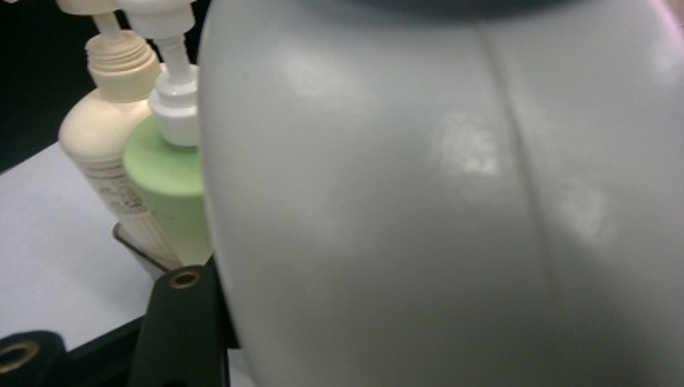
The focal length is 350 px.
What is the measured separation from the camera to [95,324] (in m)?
0.299

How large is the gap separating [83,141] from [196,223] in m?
0.086

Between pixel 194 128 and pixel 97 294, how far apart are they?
252 millimetres

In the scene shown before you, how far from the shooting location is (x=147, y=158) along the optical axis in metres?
0.169

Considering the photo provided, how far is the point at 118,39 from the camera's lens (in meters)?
0.189

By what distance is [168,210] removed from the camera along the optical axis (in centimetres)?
16.7

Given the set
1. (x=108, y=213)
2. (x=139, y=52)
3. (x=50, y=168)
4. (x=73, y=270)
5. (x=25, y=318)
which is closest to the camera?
(x=139, y=52)

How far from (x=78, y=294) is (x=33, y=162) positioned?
0.220 m

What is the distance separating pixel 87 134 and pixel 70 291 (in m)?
0.206

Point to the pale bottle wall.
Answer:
(450, 200)

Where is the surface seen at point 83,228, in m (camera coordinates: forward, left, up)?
(0.365, 0.271, -0.036)

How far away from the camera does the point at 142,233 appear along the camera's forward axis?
0.247 meters

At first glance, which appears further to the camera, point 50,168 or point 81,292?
point 50,168

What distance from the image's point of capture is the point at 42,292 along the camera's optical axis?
318 mm

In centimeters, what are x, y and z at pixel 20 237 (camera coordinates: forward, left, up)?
(35.6, 32.8, -4.5)

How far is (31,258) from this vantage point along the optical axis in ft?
1.118

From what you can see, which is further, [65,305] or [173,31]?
[65,305]

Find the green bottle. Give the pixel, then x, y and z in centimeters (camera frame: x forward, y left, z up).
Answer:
(170,183), at (16.0, 7.8, 0.5)

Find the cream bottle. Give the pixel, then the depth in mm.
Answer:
(100,152), 193 mm

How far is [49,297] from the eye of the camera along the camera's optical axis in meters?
0.315
